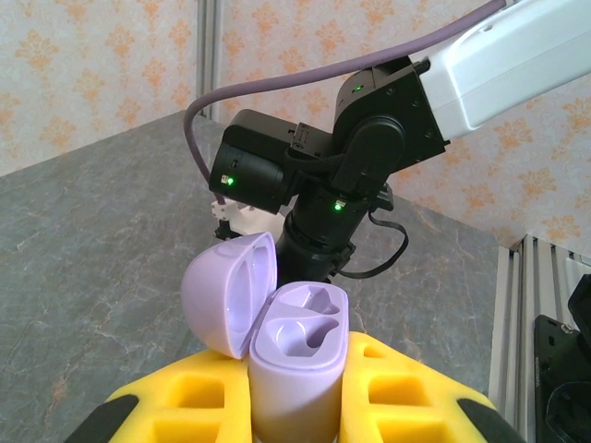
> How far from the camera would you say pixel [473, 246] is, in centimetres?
approximately 59.9 cm
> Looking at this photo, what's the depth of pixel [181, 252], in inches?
approximately 18.7 in
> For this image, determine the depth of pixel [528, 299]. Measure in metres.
approximately 0.520 m
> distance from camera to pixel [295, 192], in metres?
approximately 0.284 m
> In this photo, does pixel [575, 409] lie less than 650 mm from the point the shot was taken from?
yes
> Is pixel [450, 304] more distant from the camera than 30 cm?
yes
